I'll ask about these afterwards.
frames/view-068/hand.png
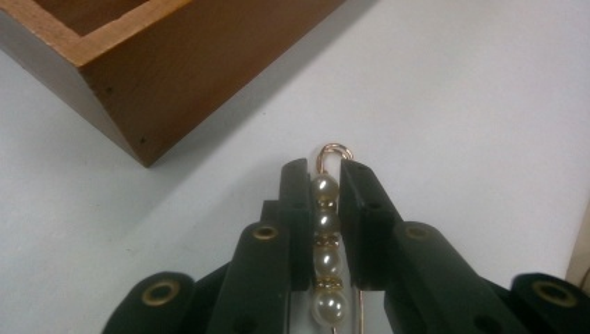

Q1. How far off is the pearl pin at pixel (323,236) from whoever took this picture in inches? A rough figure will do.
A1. 4 inches

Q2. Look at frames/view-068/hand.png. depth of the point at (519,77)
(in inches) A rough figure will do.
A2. 6 inches

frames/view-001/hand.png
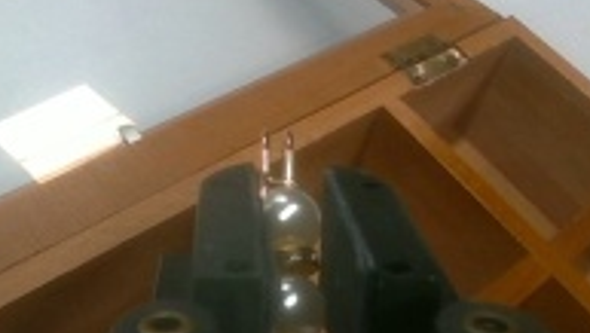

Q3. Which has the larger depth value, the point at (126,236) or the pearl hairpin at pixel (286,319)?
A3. The point at (126,236)

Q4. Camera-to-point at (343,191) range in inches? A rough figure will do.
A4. 4 inches

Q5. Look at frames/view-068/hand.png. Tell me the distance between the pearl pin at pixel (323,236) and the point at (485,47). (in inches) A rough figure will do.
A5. 6 inches

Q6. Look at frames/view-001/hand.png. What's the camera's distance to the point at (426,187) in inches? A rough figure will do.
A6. 8 inches

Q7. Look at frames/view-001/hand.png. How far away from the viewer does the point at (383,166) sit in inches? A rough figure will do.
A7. 8 inches

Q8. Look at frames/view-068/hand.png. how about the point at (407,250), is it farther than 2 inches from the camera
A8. Yes

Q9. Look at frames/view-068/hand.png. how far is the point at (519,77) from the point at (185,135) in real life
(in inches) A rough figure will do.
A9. 7 inches

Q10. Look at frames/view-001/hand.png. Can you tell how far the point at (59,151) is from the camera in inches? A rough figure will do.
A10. 8 inches

